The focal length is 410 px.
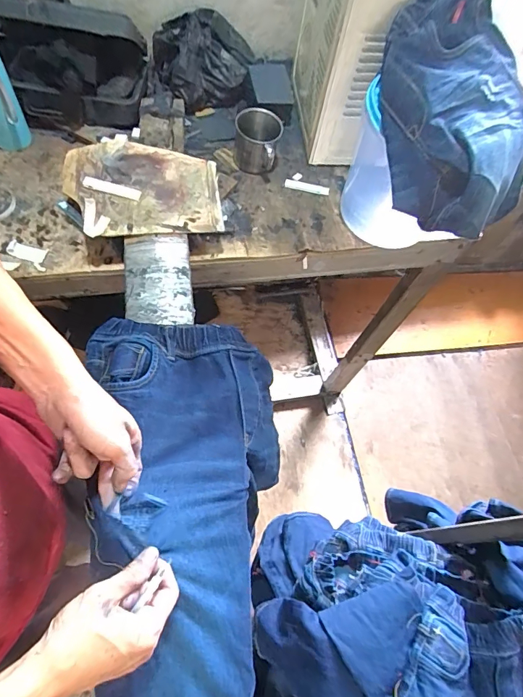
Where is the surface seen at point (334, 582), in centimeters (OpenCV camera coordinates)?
(13.8, 45.1, 76.2)

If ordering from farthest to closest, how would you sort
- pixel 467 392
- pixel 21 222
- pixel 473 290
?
pixel 473 290 → pixel 467 392 → pixel 21 222

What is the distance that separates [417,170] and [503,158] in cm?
9.9

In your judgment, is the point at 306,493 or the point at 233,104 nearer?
the point at 233,104

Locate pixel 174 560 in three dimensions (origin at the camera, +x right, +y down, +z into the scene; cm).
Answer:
(-8.9, 21.8, 40.1)

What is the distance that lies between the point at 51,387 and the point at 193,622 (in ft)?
0.908

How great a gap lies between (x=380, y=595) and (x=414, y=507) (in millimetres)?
548

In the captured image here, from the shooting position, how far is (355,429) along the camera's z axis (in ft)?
4.939

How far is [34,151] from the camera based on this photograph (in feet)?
2.490

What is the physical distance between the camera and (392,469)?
4.816ft

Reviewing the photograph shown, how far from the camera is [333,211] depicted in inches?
30.83

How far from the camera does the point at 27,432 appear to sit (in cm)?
44.0

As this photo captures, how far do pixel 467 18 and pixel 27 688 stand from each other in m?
0.878

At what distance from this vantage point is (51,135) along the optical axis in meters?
0.783

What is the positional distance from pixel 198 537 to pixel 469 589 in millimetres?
607

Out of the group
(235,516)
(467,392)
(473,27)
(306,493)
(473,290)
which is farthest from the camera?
(473,290)

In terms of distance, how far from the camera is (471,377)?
167.8cm

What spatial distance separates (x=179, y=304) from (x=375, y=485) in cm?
112.1

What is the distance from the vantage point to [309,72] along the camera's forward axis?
0.821 metres

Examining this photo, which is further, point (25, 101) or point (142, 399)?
point (25, 101)

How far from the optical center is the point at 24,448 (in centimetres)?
42.4

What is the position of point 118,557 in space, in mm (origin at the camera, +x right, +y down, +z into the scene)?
(-138, 202, 376)

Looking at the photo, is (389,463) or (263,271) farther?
(389,463)
